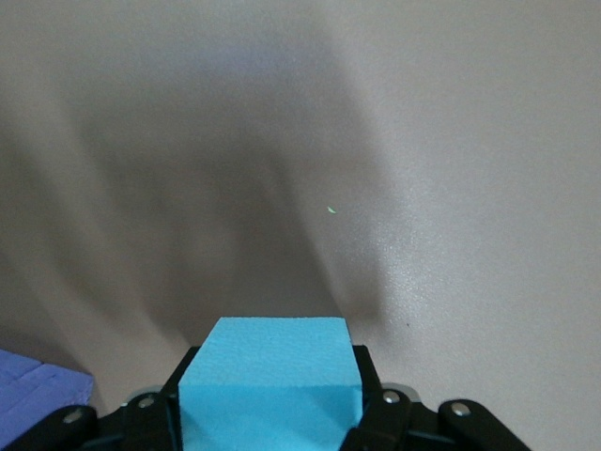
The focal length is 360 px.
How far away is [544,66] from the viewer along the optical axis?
0.498ft

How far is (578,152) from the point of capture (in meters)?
0.156

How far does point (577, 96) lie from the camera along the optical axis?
0.153 m

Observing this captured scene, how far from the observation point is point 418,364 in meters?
0.171

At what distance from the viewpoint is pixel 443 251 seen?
164 mm

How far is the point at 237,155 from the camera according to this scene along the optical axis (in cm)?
16.1

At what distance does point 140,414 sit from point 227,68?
5.29 inches

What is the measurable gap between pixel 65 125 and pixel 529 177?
20.8 centimetres

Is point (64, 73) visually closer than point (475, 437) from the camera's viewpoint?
No

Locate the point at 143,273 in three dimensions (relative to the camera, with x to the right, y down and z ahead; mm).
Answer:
(-75, 22, 170)

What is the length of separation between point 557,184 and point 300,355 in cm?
13.3

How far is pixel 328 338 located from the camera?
14.7cm

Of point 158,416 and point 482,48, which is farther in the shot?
point 482,48

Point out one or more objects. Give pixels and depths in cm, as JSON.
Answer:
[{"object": "light blue block", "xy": [268, 385], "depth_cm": 11.3}]

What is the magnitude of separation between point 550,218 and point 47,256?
0.232 meters

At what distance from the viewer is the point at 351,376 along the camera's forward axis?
4.68 inches

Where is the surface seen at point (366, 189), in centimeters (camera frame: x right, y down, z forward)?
(2.8, -1.7, 16.1)

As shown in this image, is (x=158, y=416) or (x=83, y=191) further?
(x=83, y=191)
